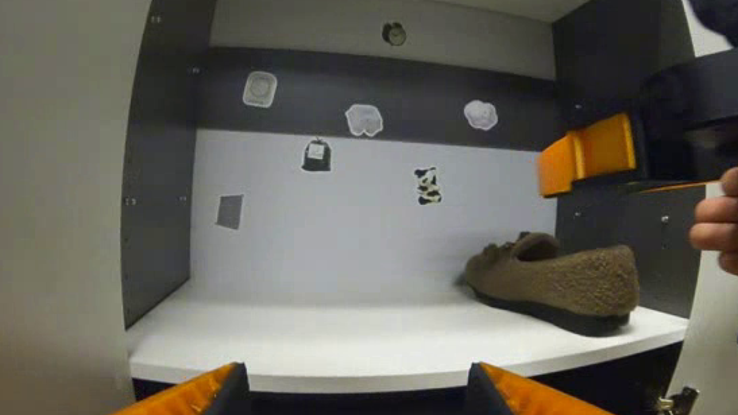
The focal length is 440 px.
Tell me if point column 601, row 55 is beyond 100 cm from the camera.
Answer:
no
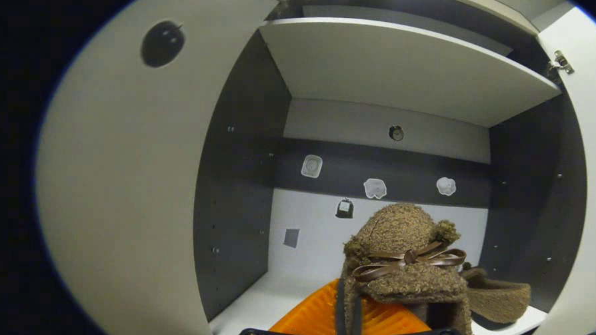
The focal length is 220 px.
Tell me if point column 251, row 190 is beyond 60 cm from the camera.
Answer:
no
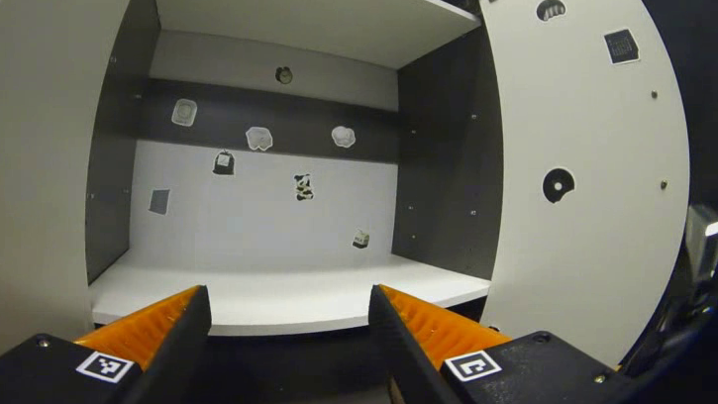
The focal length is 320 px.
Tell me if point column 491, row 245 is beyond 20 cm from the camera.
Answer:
yes
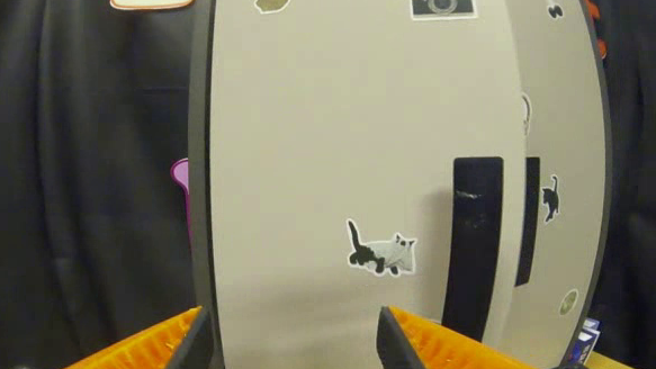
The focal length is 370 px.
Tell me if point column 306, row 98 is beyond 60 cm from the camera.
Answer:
no
